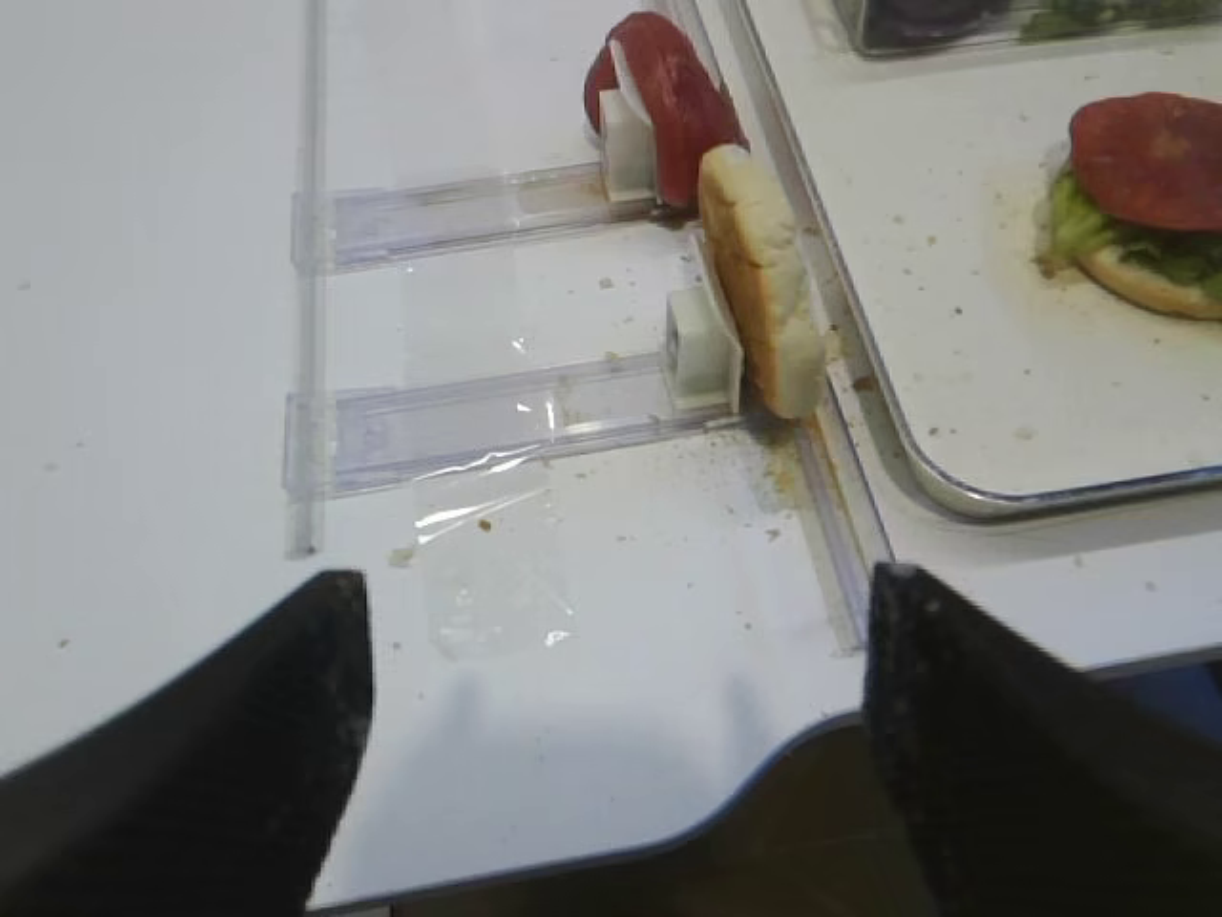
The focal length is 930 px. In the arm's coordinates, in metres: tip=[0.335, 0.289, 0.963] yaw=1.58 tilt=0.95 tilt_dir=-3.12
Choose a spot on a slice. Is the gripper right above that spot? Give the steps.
Slice: at (745, 209)
Spot straight below the gripper: (624, 834)
Gap right in the picture ≈ 0.035 m
Gap up in the picture ≈ 0.144 m
Picture right, in the arm's axes = (cos(yaw), sin(yaw)) = (cos(1.58), sin(1.58)) = (-0.009, 1.000)
Picture up, in the arm's axes = (-sin(yaw), cos(yaw)) = (-1.000, -0.009)
Move = gap right × picture right + gap up × picture up = 0.035 × (-0.009, 1.000) + 0.144 × (-1.000, -0.009) = (-0.144, 0.034) m
Goal = tip + move = (0.335, 0.289) + (-0.144, 0.034) = (0.191, 0.323) m
Length of the move = √((-0.144)² + 0.034²) = 0.148 m
Lined up (within 0.02 m)? 0.148 ≥ 0.02, so no
